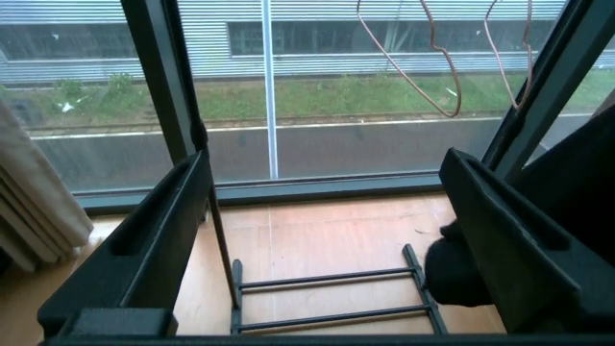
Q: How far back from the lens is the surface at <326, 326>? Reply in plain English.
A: Close to 111.0 centimetres.
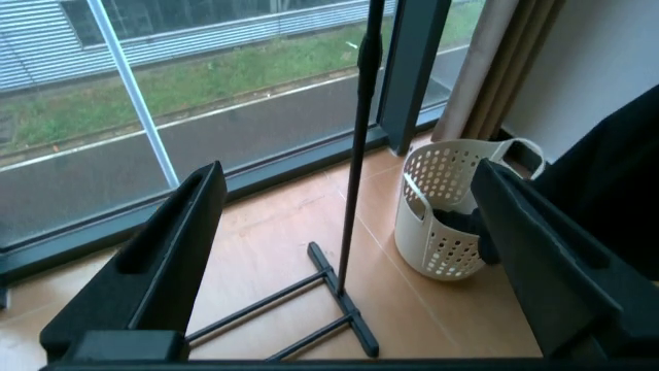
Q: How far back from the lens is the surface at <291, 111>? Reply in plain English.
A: Close to 126.4 centimetres.
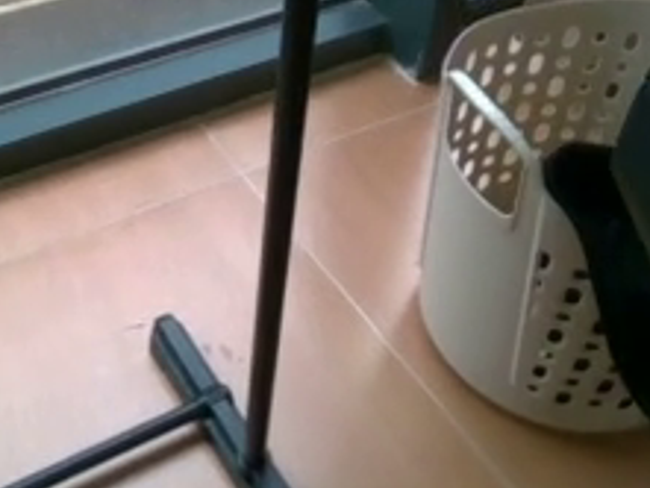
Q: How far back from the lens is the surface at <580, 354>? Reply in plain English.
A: Close to 94.1 centimetres.
